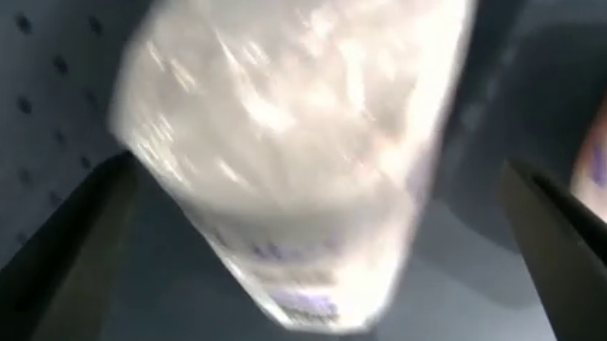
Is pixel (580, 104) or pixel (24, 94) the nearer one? pixel (24, 94)
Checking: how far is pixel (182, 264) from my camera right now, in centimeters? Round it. 25 cm
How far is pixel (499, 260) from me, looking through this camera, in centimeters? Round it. 23 cm
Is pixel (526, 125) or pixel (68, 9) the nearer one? pixel (68, 9)
